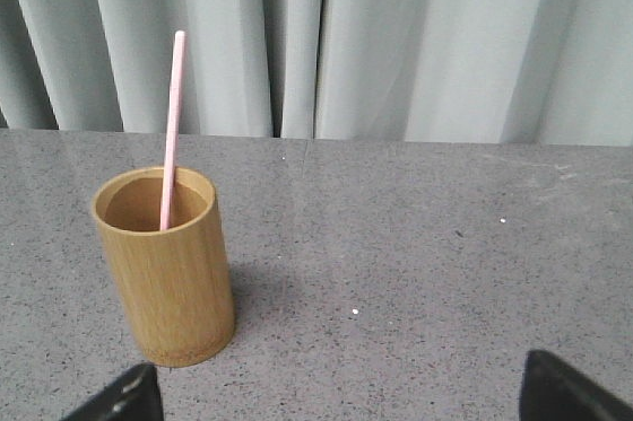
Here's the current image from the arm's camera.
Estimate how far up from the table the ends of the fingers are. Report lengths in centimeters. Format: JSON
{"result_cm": 24.1}

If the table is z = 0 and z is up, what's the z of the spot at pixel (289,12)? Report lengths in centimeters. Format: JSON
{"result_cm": 14.9}

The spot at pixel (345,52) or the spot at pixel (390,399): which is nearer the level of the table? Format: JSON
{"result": "spot at pixel (390,399)"}

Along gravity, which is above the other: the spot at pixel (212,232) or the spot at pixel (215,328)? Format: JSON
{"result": "spot at pixel (212,232)"}

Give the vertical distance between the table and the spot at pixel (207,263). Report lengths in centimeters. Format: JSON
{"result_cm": 9.3}

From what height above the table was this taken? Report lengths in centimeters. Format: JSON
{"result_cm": 33.9}

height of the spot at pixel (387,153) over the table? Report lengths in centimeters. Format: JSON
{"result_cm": 0.0}

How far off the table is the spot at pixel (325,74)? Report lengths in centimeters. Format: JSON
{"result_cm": 8.1}

